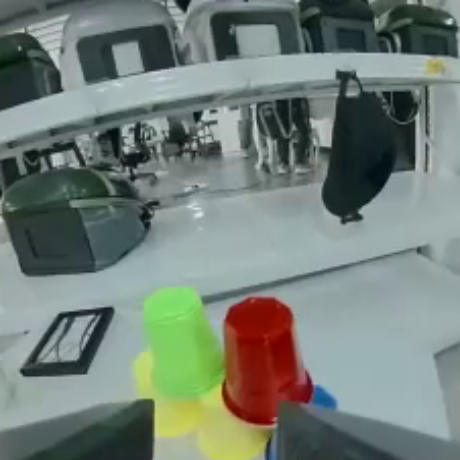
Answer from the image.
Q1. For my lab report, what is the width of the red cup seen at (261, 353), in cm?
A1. 5.0 centimetres, roughly.

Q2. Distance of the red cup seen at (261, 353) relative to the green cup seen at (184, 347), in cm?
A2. About 7.1 centimetres, straight-line.

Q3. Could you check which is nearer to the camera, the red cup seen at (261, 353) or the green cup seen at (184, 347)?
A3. The red cup is in front.

